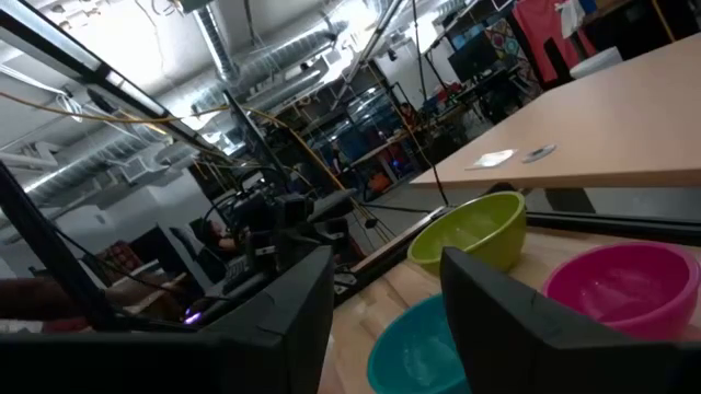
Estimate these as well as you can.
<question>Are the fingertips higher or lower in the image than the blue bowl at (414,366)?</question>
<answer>Higher.</answer>
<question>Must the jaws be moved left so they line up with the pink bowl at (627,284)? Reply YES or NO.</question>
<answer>NO</answer>
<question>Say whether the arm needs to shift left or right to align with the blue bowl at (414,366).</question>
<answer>right</answer>
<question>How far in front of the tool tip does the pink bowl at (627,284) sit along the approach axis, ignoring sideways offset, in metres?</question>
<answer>0.180 m.</answer>
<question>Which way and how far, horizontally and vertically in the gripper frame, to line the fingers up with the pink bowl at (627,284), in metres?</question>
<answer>0.241 m right, then 0.131 m down.</answer>
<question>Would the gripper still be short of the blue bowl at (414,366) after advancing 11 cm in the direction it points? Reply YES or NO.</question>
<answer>YES</answer>
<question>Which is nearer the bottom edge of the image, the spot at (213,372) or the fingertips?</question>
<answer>The spot at (213,372).</answer>
